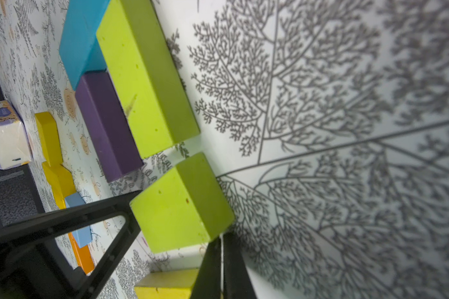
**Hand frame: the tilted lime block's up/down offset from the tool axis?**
up by 0.9 inches

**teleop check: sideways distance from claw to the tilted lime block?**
left by 0.6 inches

